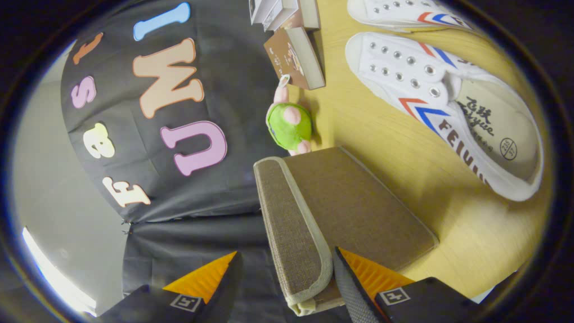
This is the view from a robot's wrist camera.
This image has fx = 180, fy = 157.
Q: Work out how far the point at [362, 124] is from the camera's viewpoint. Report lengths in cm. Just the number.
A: 28.0
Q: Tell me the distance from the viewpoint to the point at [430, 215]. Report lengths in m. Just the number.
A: 0.169
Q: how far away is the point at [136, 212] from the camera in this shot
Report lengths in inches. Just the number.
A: 39.8
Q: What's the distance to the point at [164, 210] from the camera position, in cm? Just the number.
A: 104.8
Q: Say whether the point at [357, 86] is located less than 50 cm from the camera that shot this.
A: yes
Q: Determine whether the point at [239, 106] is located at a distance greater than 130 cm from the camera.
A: no
